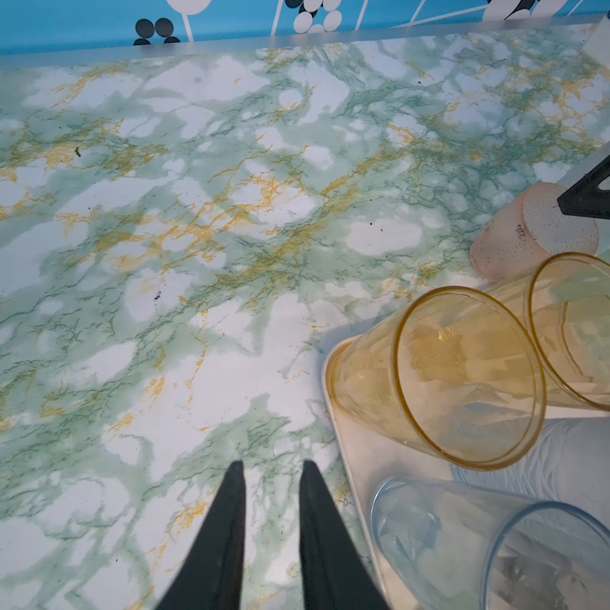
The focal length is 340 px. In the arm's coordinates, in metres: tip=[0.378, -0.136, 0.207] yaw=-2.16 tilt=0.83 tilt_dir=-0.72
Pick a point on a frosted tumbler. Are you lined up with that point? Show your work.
Frosted tumbler: at (481, 549)
Where the gripper would land if lowered straight down: (231, 440)
Offset right in the picture ≈ 0.105 m
Offset up in the picture ≈ -0.037 m
Picture right, in the arm's axes = (cos(yaw), sin(yaw)) = (cos(-2.16), sin(-2.16)) = (-0.556, -0.831)
Picture up, in the arm's axes = (-sin(yaw), cos(yaw)) = (0.831, -0.556)
Move = offset right · picture right + offset up · picture up = 0.105 · (-0.556, -0.831) + (-0.037) · (0.831, -0.556) = (-0.089, -0.067) m
Goal = tip + move = (0.378, -0.136) + (-0.089, -0.067) = (0.289, -0.203) m
Distance to move = √((-0.089)² + (-0.067)²) = 0.111 m
Lined up (within 0.02 m)? 0.111 ≥ 0.02, so no
